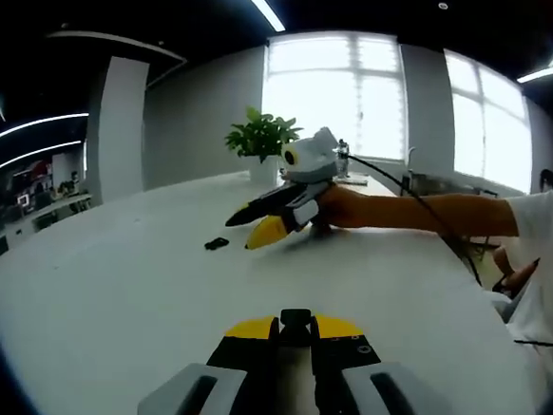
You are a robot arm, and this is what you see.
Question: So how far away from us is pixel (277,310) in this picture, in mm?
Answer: 140

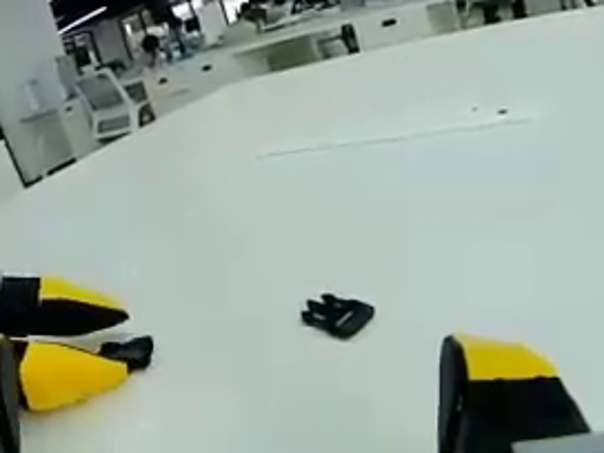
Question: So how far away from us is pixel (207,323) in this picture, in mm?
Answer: 241

